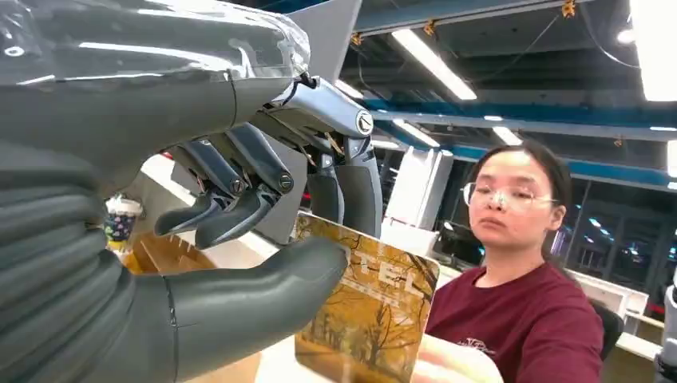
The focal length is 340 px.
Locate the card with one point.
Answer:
[368, 306]

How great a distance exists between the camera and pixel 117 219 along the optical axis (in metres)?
0.896
